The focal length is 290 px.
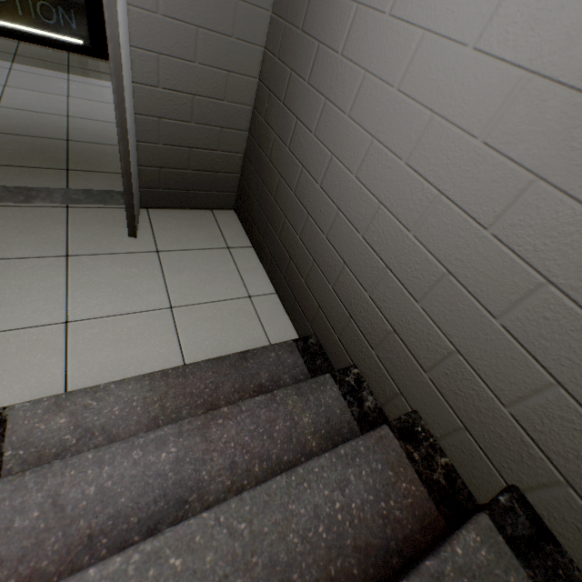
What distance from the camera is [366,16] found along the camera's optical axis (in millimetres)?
1116

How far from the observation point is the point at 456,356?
0.97 m

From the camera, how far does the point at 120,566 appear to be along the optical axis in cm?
63

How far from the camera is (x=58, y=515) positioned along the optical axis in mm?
779

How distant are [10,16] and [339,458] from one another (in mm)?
5794

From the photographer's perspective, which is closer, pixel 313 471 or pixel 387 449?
pixel 313 471

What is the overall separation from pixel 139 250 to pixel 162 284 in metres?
0.34

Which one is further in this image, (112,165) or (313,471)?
(112,165)

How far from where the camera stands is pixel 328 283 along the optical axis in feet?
5.00

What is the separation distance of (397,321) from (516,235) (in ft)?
1.64

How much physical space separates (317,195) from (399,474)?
1.25 metres

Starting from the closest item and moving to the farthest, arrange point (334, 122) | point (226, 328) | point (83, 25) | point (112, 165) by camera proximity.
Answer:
point (334, 122) < point (226, 328) < point (112, 165) < point (83, 25)

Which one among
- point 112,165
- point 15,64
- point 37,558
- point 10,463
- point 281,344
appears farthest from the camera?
point 15,64

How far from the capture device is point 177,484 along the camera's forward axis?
0.90 metres

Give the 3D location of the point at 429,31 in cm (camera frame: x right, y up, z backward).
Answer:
(44, 82, -91)

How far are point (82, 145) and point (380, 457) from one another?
326cm

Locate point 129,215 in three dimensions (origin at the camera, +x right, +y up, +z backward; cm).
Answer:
(-104, 49, -187)

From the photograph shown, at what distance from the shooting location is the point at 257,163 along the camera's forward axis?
2.08m

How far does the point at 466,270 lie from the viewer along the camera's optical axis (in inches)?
35.7

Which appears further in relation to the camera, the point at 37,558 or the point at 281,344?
the point at 281,344

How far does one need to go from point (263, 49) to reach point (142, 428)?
7.14ft

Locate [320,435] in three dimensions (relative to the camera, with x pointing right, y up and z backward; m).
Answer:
(0.12, -0.56, -1.13)

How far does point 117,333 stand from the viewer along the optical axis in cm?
153
